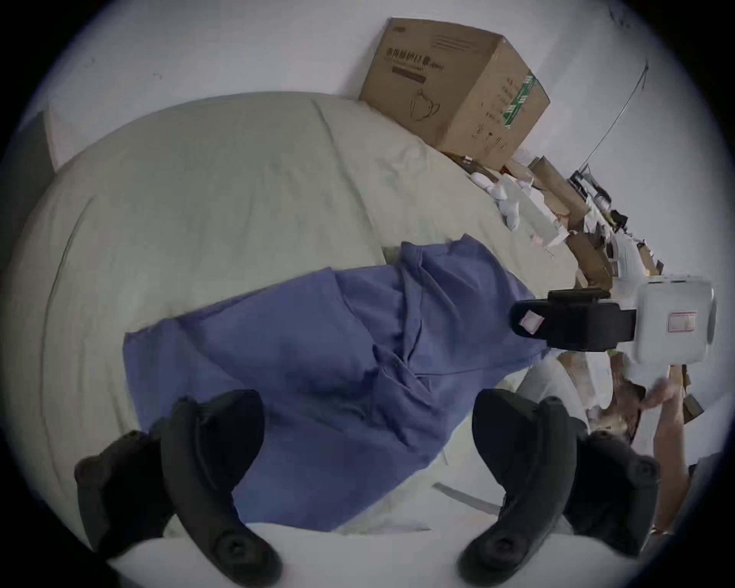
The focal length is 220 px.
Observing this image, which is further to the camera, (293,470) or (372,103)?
(372,103)

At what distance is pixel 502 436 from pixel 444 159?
699 mm

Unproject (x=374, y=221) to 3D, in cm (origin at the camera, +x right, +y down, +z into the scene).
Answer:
(0.8, -9.5, 27.3)

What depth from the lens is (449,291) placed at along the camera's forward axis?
213mm

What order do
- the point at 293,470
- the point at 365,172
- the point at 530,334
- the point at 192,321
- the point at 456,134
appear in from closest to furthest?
the point at 293,470 < the point at 192,321 < the point at 530,334 < the point at 365,172 < the point at 456,134

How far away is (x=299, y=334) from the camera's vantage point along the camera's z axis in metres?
0.157

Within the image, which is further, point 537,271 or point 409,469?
point 537,271

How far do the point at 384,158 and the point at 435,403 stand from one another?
445 millimetres

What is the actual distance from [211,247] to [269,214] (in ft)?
0.253

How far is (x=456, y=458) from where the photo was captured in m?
0.153

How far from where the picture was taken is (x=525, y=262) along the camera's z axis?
38.6 centimetres

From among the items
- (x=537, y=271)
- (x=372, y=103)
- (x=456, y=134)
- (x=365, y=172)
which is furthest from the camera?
(x=372, y=103)

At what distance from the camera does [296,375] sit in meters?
0.145

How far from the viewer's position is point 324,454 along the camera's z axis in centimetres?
12.1

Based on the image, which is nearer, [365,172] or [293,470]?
[293,470]

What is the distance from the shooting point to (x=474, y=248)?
0.266 metres

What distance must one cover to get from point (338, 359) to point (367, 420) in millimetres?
51

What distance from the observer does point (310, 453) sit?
120 mm

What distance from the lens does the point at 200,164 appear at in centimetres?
23.5

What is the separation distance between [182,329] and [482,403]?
0.208m

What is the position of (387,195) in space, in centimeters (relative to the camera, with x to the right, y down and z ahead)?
(3.0, -15.7, 31.9)

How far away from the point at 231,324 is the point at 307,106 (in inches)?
28.29

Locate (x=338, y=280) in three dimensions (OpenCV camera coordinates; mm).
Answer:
(-27, -13, 194)
